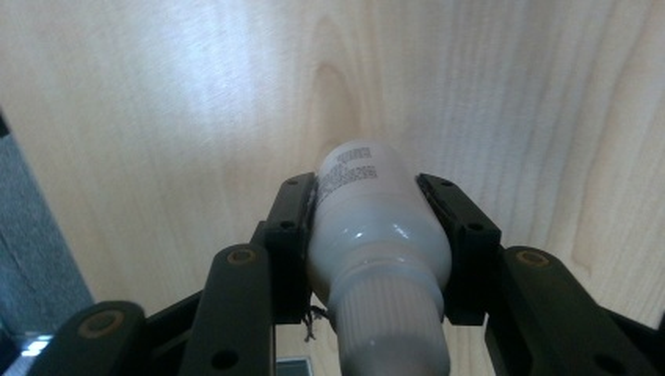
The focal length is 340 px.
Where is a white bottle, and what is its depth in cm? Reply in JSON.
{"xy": [380, 246], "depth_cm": 6.9}
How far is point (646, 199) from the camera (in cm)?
15.5
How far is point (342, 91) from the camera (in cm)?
13.0
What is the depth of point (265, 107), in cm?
13.2
